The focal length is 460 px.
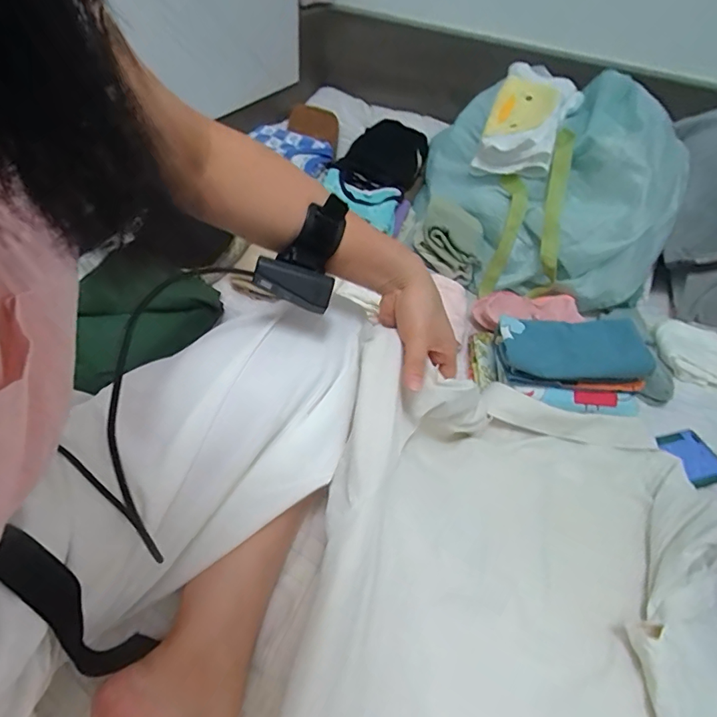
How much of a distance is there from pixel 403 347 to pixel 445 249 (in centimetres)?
31.8

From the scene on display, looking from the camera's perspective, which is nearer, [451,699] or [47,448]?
[47,448]

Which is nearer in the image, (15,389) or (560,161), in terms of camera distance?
(15,389)

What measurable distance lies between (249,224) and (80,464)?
0.804 ft

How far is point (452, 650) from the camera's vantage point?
1.256ft

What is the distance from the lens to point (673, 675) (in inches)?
14.96

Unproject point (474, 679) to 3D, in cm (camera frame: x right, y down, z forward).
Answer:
(9.6, 26.4, 37.8)

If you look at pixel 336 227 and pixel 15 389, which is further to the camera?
pixel 336 227

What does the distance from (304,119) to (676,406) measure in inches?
38.70

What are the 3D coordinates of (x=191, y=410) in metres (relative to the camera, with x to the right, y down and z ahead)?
(-0.152, 0.047, 0.421)

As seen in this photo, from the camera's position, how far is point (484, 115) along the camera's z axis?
80.3 centimetres

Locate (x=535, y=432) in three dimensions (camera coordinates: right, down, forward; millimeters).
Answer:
(213, 89, 552)

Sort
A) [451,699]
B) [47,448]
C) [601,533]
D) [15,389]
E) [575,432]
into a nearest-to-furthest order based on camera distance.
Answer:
[15,389]
[47,448]
[451,699]
[601,533]
[575,432]

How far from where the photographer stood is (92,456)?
15.10 inches

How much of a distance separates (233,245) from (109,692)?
0.588 meters

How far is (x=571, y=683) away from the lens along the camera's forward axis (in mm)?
395

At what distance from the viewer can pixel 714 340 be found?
0.700 metres

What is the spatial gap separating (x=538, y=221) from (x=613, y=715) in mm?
604

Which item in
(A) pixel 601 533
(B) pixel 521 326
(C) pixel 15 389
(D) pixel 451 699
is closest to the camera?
(C) pixel 15 389

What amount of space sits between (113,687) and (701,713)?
465mm

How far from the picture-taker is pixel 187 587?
0.410 meters

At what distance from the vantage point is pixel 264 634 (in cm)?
41.6

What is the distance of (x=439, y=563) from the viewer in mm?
408
